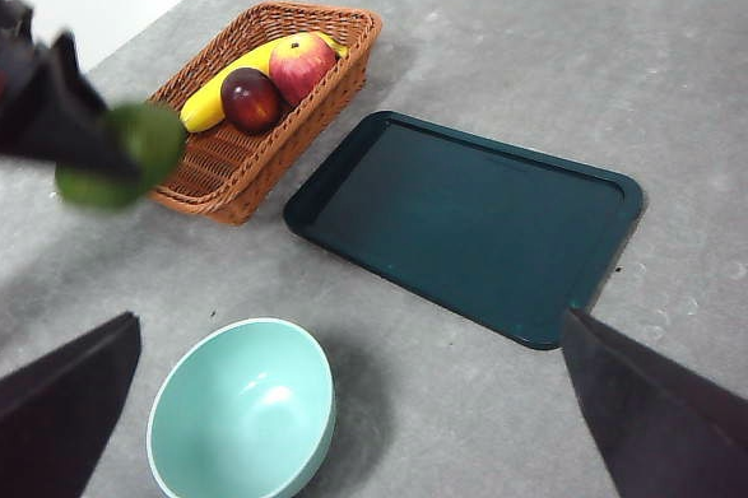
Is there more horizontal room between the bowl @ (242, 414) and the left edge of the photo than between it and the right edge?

No.

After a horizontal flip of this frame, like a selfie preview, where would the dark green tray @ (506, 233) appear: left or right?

Left.

